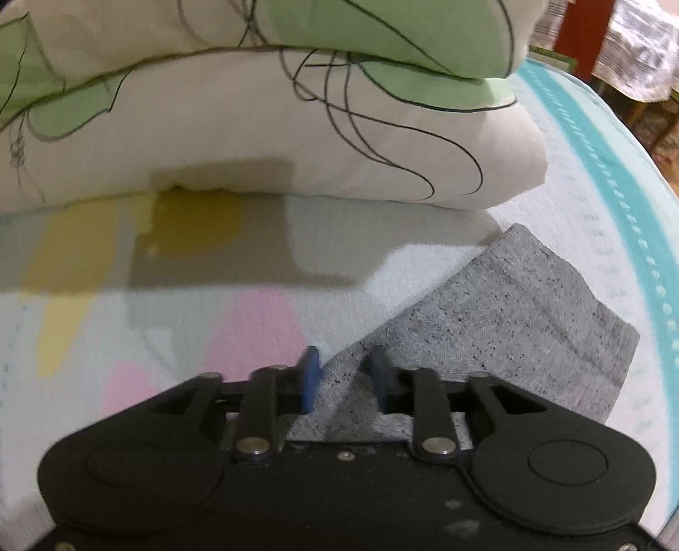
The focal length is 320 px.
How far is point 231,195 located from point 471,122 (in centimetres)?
16.8

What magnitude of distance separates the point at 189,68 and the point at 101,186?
132 mm

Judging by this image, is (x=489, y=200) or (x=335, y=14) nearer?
(x=335, y=14)

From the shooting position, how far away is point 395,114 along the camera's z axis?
0.152 meters

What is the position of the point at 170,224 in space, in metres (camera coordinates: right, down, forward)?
(-0.127, -0.042, 0.197)

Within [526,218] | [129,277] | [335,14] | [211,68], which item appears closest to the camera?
[335,14]

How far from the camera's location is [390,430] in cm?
12.5

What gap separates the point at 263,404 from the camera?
0.073 m

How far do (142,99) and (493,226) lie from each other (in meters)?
0.257

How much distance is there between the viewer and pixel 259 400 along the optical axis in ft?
0.246

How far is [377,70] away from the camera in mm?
138

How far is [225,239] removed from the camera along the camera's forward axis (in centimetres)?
19.3

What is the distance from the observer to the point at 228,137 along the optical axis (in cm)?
16.5

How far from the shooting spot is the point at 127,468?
41 mm

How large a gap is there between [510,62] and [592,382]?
0.199 meters

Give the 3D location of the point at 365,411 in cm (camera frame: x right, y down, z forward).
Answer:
(0.8, 5.6, 13.0)

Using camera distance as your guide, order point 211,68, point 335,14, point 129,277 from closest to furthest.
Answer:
point 335,14 → point 211,68 → point 129,277

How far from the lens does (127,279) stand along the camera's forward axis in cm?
17.5

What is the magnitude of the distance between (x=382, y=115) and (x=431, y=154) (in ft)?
0.119

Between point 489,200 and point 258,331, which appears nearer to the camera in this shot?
point 258,331

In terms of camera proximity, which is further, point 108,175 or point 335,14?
point 108,175

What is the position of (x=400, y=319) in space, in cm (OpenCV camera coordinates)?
(2.8, 2.0, 16.8)

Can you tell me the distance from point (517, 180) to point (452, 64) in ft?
0.277
